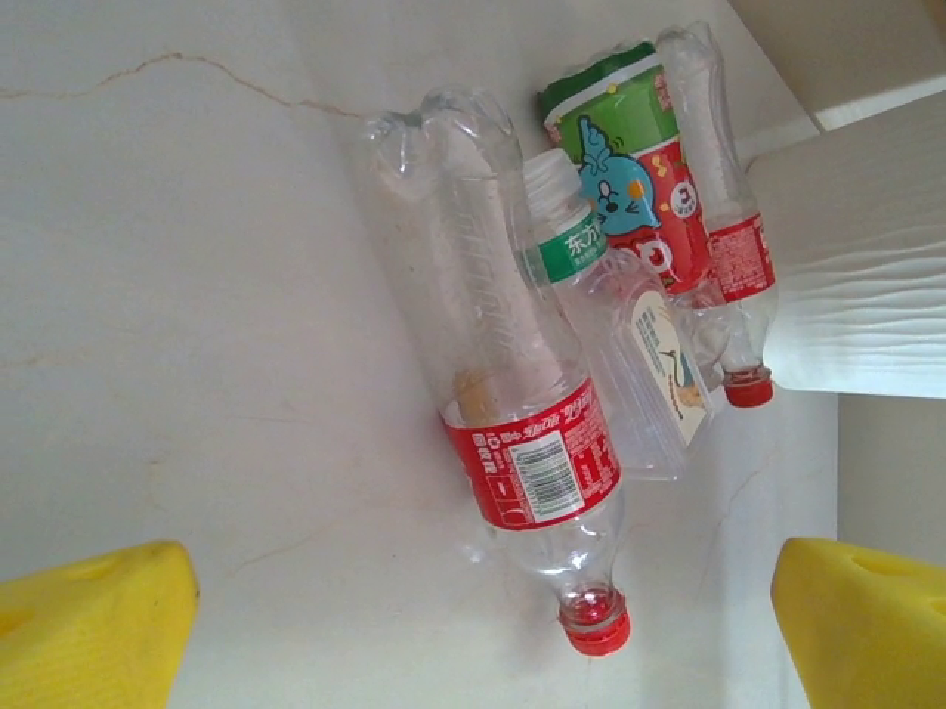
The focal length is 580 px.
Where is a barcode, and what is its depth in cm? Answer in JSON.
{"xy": [543, 464], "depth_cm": 21.4}
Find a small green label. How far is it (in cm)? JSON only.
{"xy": [577, 247], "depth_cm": 25.1}
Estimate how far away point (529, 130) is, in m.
0.301
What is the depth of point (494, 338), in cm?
21.3
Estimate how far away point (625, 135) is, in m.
0.272
